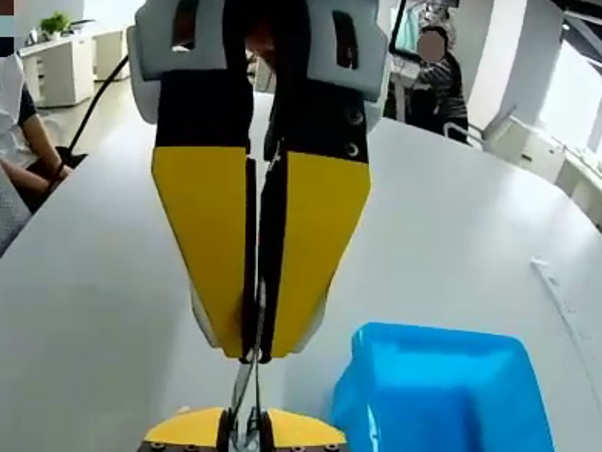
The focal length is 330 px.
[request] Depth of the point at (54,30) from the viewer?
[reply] 222.1 cm.
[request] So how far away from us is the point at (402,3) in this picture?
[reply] 144.6 cm.
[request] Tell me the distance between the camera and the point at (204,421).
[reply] 8.8 cm.
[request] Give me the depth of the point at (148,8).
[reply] 7.3 cm.
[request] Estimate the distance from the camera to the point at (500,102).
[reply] 321.1 cm.
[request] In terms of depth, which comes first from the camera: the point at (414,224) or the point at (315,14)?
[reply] The point at (315,14).
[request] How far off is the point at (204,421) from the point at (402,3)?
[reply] 198.4 cm.
